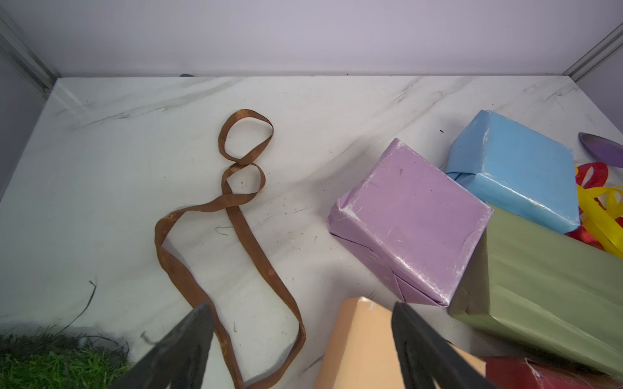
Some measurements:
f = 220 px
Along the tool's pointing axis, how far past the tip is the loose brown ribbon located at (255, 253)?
15.3cm

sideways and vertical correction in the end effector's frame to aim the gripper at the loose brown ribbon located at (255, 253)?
Left 6.5cm; down 10.4cm

